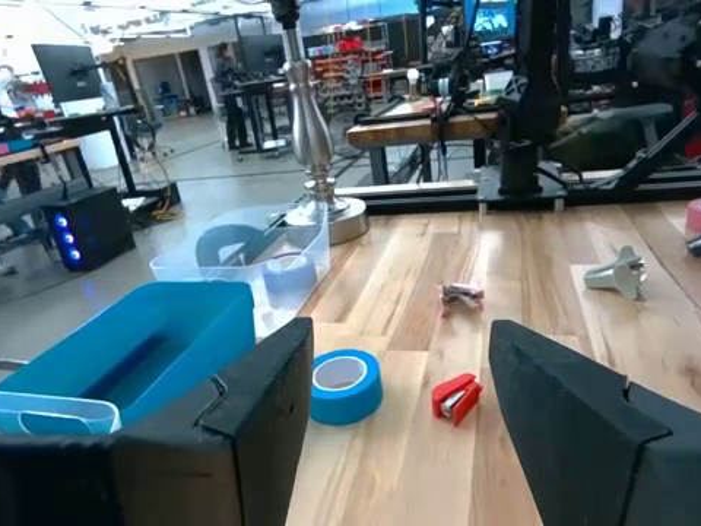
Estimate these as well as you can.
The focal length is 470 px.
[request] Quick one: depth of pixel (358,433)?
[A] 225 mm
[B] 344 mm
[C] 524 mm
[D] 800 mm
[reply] [B]
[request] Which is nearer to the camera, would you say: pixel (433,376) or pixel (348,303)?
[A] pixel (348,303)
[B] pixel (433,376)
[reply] [B]
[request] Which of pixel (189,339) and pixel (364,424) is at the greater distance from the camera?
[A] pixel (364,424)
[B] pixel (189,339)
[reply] [B]
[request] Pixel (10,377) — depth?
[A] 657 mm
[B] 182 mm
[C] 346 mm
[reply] [C]
